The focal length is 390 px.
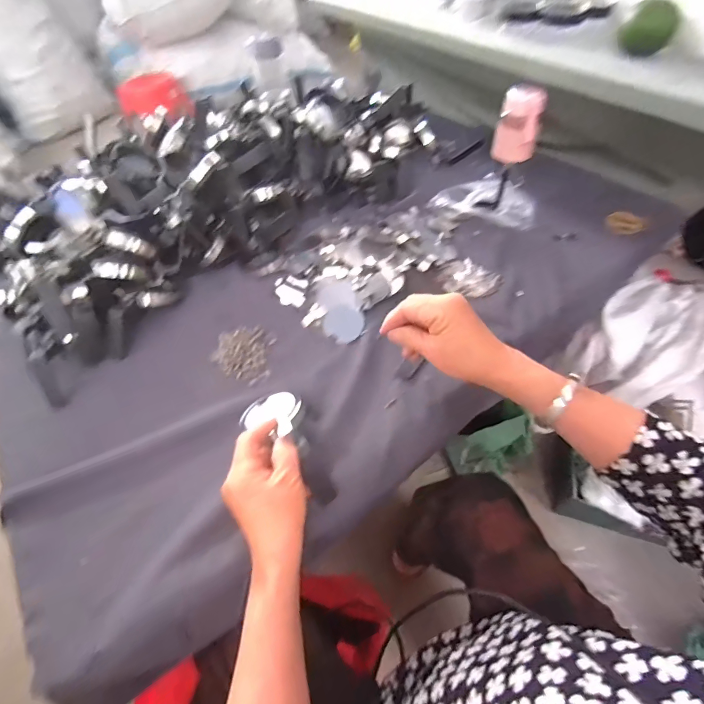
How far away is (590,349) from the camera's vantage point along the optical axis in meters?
0.651

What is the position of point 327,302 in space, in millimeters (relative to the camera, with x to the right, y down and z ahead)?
(-35, -69, 543)

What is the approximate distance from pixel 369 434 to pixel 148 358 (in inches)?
12.83

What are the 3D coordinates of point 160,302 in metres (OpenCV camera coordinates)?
(-0.273, -0.070, 0.552)

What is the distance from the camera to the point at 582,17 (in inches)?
24.32

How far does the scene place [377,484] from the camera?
42.7cm

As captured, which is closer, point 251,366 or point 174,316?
point 251,366

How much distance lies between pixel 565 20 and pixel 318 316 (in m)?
0.633

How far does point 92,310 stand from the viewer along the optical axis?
0.495 metres

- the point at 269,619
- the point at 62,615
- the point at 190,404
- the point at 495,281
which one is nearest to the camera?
the point at 269,619

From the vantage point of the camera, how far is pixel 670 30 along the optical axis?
54.0 cm

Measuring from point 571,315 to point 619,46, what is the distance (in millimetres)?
433

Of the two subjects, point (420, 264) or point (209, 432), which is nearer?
point (209, 432)

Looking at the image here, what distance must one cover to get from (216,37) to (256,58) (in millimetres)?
1727

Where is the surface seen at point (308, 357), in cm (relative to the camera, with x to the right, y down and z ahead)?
(-5.6, 0.6, 49.7)

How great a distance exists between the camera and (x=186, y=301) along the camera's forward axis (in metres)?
0.582

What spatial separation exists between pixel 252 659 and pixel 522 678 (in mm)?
189

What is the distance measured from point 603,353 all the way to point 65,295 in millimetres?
791

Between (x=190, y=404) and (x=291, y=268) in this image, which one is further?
(x=291, y=268)

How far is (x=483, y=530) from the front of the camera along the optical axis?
427mm

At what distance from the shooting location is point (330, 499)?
1.317 feet

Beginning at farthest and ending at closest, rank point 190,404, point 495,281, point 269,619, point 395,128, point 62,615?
point 395,128
point 495,281
point 190,404
point 62,615
point 269,619

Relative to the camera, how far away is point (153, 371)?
1.714 ft
